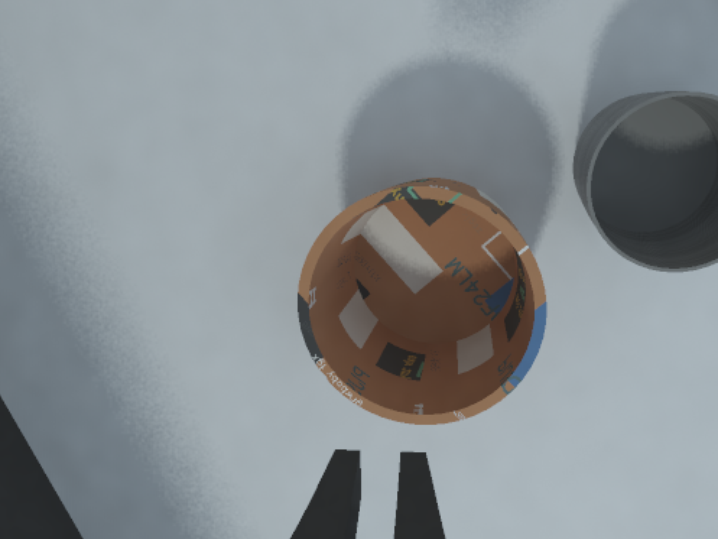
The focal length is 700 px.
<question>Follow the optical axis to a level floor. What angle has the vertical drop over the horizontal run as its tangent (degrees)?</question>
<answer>72</answer>
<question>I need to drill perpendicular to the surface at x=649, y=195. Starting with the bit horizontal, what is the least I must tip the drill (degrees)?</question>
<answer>90</answer>
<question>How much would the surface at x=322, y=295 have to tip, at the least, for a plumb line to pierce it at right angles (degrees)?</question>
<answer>85</answer>
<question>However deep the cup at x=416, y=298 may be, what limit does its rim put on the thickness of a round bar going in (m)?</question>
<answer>0.084</answer>
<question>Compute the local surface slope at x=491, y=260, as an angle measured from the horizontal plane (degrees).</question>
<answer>0</answer>
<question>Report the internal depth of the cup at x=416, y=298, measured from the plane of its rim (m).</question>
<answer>0.062</answer>
